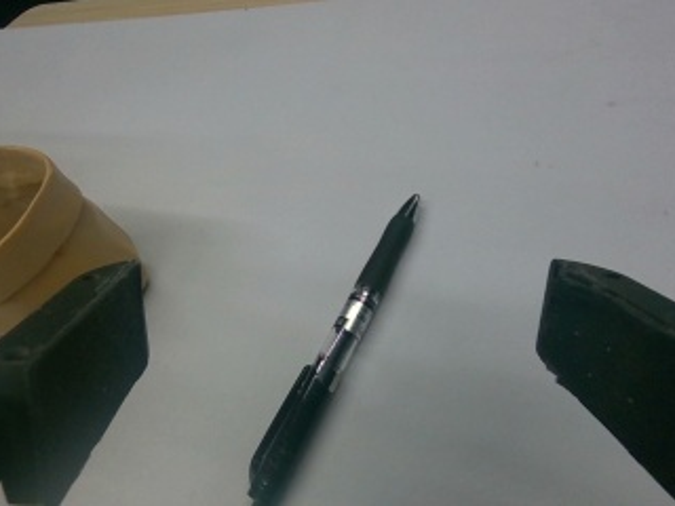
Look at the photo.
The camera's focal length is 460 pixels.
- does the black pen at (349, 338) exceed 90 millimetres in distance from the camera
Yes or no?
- yes
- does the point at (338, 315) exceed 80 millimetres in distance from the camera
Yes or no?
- yes
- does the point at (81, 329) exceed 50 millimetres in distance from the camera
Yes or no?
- yes
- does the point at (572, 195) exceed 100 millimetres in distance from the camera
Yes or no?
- yes
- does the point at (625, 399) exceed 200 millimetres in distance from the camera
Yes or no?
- no
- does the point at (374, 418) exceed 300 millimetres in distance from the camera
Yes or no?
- no
